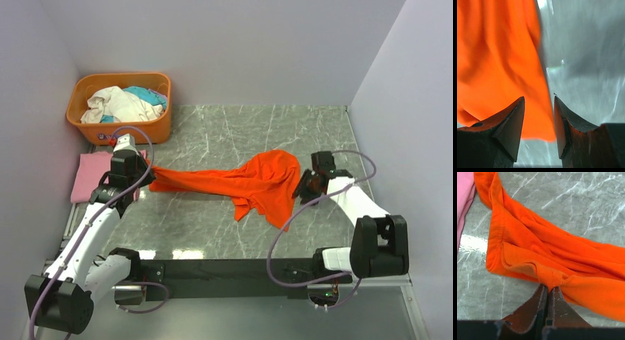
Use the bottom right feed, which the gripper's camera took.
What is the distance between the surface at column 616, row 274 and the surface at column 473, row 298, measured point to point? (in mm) roughly 218 mm
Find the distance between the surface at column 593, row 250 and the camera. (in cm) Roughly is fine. roughly 31 cm
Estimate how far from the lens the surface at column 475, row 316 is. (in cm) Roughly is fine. roughly 28 cm
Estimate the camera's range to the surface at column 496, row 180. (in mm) roughly 271 mm
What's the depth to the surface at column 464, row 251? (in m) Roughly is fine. roughly 0.28 m
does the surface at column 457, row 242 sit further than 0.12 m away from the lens yes
